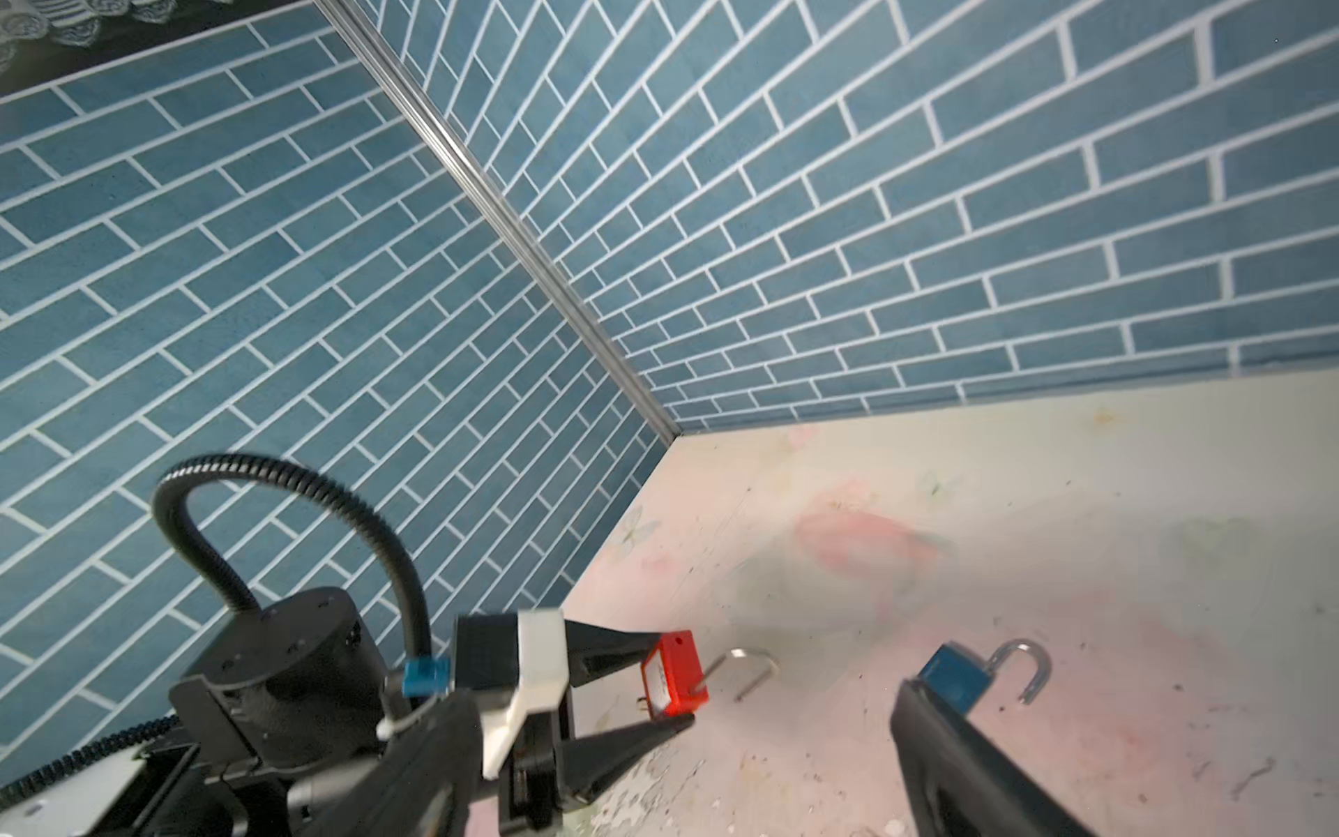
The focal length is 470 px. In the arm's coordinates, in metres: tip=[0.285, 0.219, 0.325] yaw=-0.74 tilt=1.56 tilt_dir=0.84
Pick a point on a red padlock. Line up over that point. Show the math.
Red padlock: at (671, 669)
Going straight down, the gripper lands: below the picture
Gap right in the picture ≈ -0.084 m
Gap up in the picture ≈ 0.121 m
Picture right, in the arm's axes = (cos(yaw), sin(yaw)) = (cos(-0.74), sin(-0.74)) = (0.738, -0.674)
Picture up, in the arm's axes = (-sin(yaw), cos(yaw)) = (0.674, 0.738)
Move = gap right × picture right + gap up × picture up = -0.084 × (0.738, -0.674) + 0.121 × (0.674, 0.738) = (0.020, 0.146) m
Target = tip + move = (0.285, 0.219) + (0.020, 0.146) = (0.305, 0.365) m
Length of the move = √(0.020² + 0.146²) = 0.147 m
Lined up already (within 0.02 m)? 0.147 ≥ 0.02, so no
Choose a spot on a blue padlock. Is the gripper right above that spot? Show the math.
Blue padlock: at (955, 672)
Going straight down, the gripper lands: below the picture
Gap right in the picture ≈ 0.046 m
Gap up in the picture ≈ 0.171 m
Picture right, in the arm's axes = (cos(yaw), sin(yaw)) = (cos(-0.74), sin(-0.74)) = (0.738, -0.674)
Picture up, in the arm's axes = (-sin(yaw), cos(yaw)) = (0.674, 0.738)
Move = gap right × picture right + gap up × picture up = 0.046 × (0.738, -0.674) + 0.171 × (0.674, 0.738) = (0.149, 0.095) m
Target = tip + move = (0.285, 0.219) + (0.149, 0.095) = (0.434, 0.314) m
Length of the move = √(0.149² + 0.095²) = 0.177 m
Lined up (within 0.02 m)? 0.177 ≥ 0.02, so no
